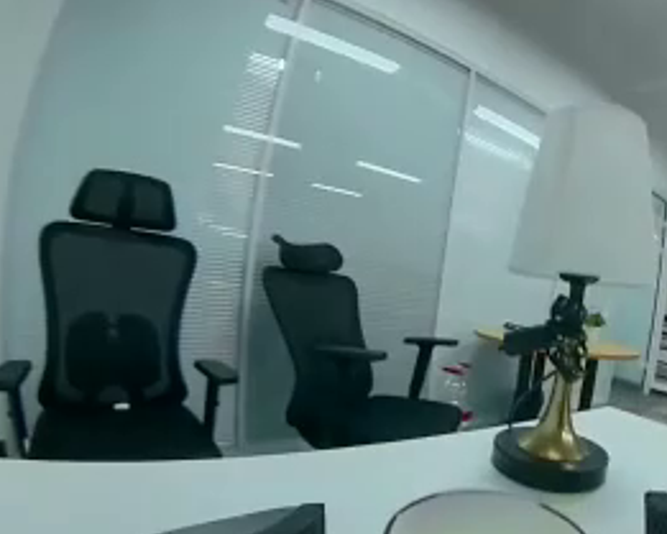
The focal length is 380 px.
(1) Find the distance between the spot at [233, 422] and the spot at [420, 83]. (Unit: m) A rough figure will do.
Solution: ~2.1 m
(2) What's the depth of the spot at [420, 244] in this frame? (Unit: m) A rough figure will do.
Solution: ~2.2 m
(3) Which is closer to the camera if you compare the spot at [591, 205] and the spot at [420, 251]?
Solution: the spot at [591, 205]
(4) How far are the spot at [558, 333] and the spot at [420, 244] from each other? (Unit: m) A rough figure will do.
Solution: ~1.9 m
